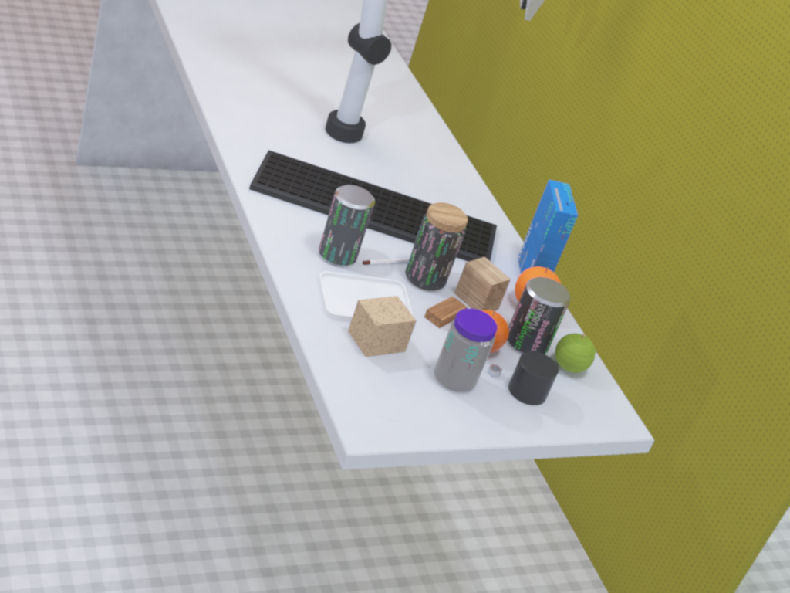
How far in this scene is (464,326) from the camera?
75.08 inches

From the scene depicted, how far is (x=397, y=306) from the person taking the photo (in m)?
1.99

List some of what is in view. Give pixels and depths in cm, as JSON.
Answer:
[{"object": "keyboard", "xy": [387, 210], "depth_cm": 229.0}]

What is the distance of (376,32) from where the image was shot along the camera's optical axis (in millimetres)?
2351

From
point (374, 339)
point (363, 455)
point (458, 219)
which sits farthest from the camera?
point (458, 219)

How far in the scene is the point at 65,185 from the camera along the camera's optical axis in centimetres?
332.7

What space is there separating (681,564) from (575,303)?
0.62 m

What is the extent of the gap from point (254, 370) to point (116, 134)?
0.84 meters

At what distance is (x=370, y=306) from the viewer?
1.97m

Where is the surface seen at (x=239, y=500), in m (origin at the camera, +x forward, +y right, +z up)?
(2.627, -0.312, -0.410)

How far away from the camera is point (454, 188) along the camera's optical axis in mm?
2448

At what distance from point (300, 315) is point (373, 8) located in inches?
24.71

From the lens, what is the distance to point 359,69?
7.863 ft

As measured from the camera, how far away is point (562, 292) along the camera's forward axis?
2060 mm

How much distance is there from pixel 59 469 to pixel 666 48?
56.64 inches

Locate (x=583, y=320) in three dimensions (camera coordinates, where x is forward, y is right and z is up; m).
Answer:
(2.792, 0.402, -0.050)

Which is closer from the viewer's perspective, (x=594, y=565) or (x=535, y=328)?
(x=535, y=328)

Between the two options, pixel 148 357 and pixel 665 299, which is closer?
pixel 665 299
